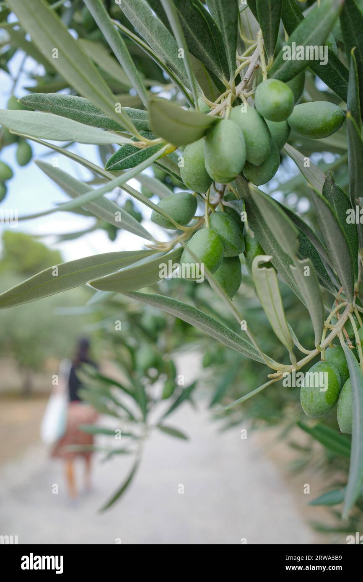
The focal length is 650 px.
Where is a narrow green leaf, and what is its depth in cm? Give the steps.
Position in the image: (102, 190)
Edge pixels: (19, 219), (165, 148)
Apparent size = sqrt((165 - 19)**2 + (219 - 148)**2) = 162 px
Physical size ~ 5.6 cm
Depth = focal length * physical size / apparent size = 650 * 5.6 / 162 = 22.5 cm
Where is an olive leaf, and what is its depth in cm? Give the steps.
Position in the image: (199, 322)
Edge pixels: (125, 293), (263, 359)
Apparent size = sqrt((263 - 125)**2 + (359 - 293)**2) = 153 px
Physical size ~ 6.6 cm
Depth = focal length * physical size / apparent size = 650 * 6.6 / 153 = 28.0 cm
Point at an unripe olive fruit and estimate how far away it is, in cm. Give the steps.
Position in the image: (224, 151)
Edge pixels: (222, 183), (226, 119)
Apparent size = sqrt((226 - 222)**2 + (183 - 119)**2) = 64 px
Physical size ~ 2.3 cm
Depth = focal length * physical size / apparent size = 650 * 2.3 / 64 = 23.4 cm
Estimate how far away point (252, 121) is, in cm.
24.0
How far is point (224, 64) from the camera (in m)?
0.26
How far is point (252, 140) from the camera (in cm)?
23.8
